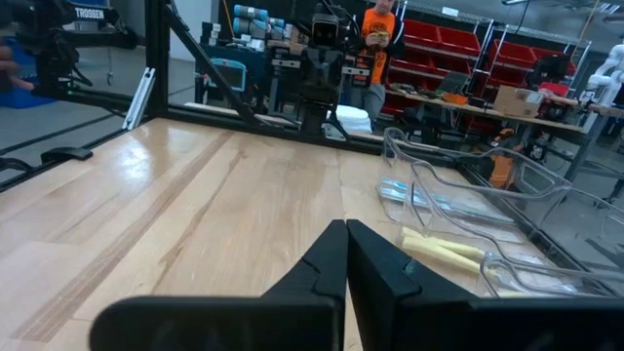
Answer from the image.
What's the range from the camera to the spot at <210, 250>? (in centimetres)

Maybe 33.8 cm.

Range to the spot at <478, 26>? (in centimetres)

Close to 405.3 cm.

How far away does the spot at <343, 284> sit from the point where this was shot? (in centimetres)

Estimated at 6.3 cm.

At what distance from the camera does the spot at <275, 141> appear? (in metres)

Roughly 0.703 m.

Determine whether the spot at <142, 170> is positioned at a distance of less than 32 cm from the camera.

no

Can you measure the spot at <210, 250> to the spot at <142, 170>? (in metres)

0.217 m

